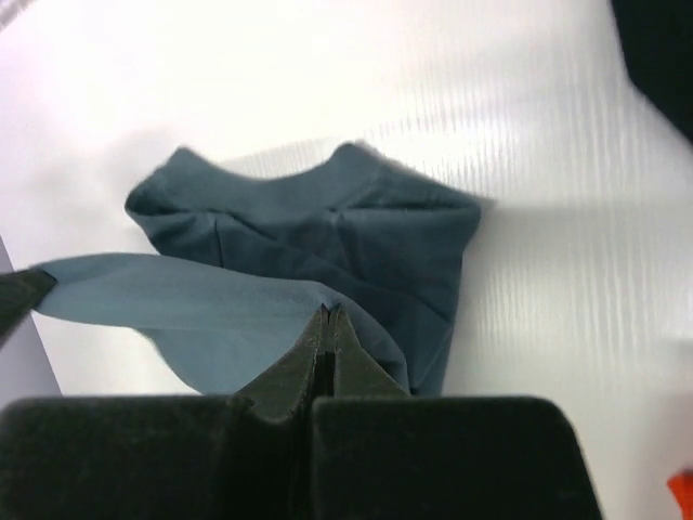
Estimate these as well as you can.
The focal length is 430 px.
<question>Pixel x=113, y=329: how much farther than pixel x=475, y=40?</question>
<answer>30.6 centimeters.</answer>
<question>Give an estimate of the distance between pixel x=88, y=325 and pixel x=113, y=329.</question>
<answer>6.7 centimeters.</answer>
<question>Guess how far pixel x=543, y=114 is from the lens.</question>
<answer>19.0 centimeters.</answer>
